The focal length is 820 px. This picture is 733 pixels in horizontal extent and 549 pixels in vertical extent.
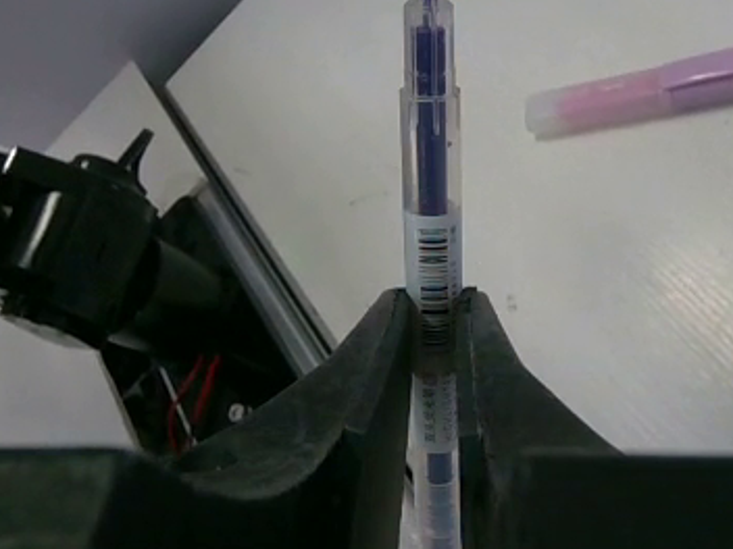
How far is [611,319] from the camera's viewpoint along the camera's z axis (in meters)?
0.354

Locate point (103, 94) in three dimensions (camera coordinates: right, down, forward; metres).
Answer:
(-0.219, -0.152, 0.703)

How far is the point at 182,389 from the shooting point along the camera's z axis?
1.609ft

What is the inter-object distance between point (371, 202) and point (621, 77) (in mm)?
159

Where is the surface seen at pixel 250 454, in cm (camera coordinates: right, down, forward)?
(-1.1, 1.7, 8.1)

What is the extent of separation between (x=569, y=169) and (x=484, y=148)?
56 mm

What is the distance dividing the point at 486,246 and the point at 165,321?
0.594 ft

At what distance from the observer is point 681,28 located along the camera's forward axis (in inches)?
15.31

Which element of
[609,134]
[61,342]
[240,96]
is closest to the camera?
[609,134]

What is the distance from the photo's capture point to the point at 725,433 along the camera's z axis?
0.306 meters

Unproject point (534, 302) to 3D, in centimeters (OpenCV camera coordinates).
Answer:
(7.9, 1.3, 38.1)

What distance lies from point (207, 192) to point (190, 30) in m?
0.214

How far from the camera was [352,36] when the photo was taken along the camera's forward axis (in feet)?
1.788

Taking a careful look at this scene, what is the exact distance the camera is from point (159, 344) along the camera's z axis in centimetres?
47.5

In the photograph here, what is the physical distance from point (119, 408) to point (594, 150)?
0.328m

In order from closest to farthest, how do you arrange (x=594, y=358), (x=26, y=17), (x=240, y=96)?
(x=594, y=358) → (x=240, y=96) → (x=26, y=17)

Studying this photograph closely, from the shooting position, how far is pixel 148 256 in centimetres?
44.8

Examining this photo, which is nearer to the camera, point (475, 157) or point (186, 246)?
point (475, 157)

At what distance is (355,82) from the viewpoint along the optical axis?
52.5 cm

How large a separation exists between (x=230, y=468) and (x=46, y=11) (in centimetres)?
66.1

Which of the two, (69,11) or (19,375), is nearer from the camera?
(19,375)

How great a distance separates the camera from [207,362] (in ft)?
1.589

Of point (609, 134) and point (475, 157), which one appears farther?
point (475, 157)
